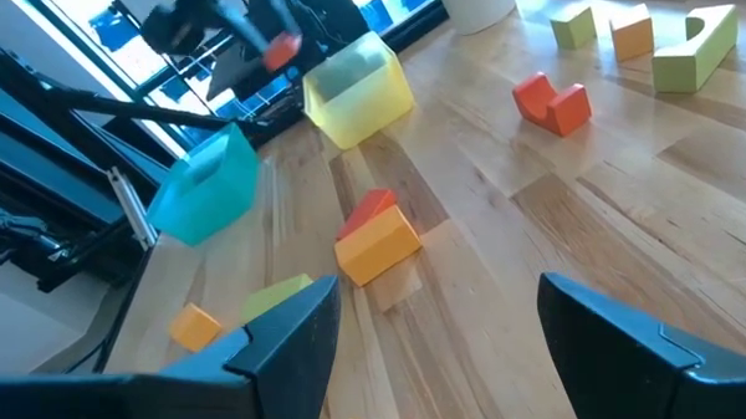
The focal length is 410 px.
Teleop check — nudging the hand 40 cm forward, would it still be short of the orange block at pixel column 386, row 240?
no
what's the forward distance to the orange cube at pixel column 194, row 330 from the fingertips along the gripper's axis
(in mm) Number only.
212
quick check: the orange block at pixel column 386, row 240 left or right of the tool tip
left
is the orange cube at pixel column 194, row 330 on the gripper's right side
no
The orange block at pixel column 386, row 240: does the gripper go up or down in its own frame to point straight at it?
down
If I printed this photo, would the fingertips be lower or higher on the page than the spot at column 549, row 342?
higher
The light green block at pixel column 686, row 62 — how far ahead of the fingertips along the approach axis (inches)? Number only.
7.9
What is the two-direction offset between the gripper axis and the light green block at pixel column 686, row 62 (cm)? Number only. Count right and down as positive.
(18.3, -6.1)
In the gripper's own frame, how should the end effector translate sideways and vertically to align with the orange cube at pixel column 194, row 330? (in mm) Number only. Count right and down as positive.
(-203, 166)
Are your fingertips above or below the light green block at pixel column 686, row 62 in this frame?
below
